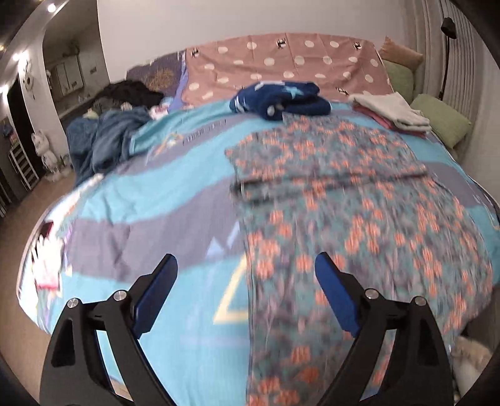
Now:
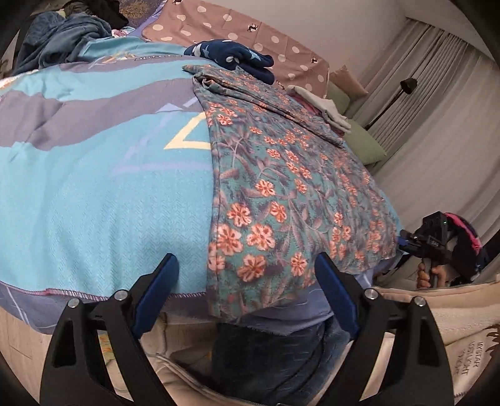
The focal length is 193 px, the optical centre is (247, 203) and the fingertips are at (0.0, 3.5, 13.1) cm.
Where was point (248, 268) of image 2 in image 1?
out of view
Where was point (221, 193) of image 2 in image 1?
[252, 375]
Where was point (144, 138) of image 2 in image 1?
[197, 306]
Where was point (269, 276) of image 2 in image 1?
out of view
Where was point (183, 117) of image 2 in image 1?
[226, 273]
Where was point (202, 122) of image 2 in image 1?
[242, 280]
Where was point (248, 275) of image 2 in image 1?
out of view
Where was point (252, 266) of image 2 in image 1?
out of view
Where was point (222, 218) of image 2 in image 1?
[253, 391]
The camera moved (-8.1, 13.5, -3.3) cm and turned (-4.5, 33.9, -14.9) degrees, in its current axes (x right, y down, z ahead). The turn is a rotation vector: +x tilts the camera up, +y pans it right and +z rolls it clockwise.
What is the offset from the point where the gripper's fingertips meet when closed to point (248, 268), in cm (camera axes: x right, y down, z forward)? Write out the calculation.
Match in image 1: out of view, so can't triangulate
Depth ≈ 12.1 cm
Right of the camera = (x - centre x) * depth / focal length = (248 - 247) * 12.1 / 193 = 0.1 cm
Down from the camera = (y - centre y) * depth / focal length = (268 - 203) * 12.1 / 193 = 4.1 cm
From the fingertips = (right, down, depth) - fingertips = (0.1, 4.1, 12.1) - (0.0, 3.5, 13.1) = (0.1, 0.6, -1.0) cm
Between the fingers? yes
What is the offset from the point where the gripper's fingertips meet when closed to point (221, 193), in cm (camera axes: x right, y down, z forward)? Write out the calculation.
Match in image 1: (252, 375)
Lens distortion: too large to triangulate
Depth ≈ 13.4 cm
Right of the camera = (x - centre x) * depth / focal length = (221 - 247) * 13.4 / 193 = -1.8 cm
Down from the camera = (y - centre y) * depth / focal length = (193 - 203) * 13.4 / 193 = -0.7 cm
From the fingertips = (right, down, depth) - fingertips = (-1.8, -0.7, 13.4) - (0.0, 3.5, 13.1) = (-1.8, -4.2, 0.3) cm
Between the fingers? no
